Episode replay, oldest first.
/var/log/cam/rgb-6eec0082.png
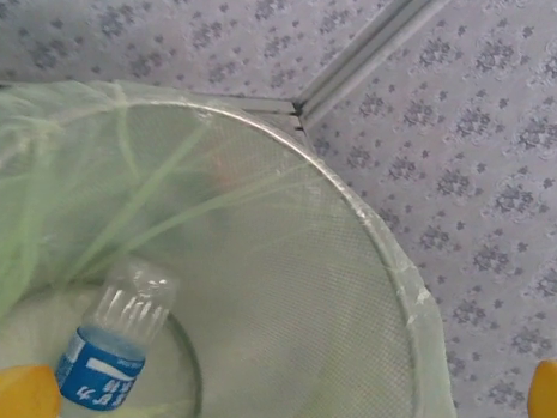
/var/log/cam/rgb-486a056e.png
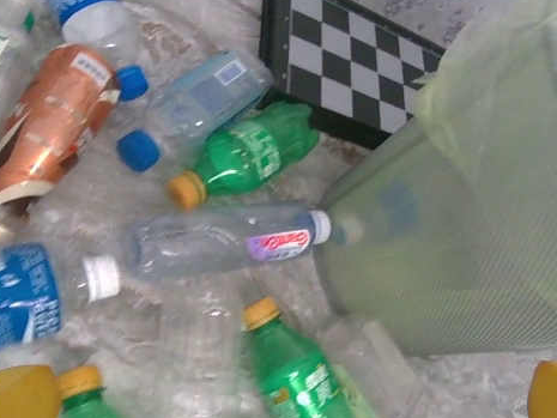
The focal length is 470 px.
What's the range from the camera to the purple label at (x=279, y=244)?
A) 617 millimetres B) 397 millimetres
B
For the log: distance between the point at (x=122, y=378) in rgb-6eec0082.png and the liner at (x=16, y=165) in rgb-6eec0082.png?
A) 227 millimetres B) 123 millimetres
A
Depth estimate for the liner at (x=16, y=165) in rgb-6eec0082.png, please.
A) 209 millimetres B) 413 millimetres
A
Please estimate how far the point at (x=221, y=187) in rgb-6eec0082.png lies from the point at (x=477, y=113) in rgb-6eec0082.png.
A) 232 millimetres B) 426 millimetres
B
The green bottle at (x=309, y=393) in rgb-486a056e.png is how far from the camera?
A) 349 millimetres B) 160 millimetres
A
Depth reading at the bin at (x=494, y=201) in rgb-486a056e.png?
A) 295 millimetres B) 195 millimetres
A
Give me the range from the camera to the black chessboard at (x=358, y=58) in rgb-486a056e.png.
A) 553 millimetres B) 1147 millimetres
A
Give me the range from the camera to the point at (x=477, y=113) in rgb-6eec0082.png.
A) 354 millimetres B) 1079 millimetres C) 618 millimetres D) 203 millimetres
C
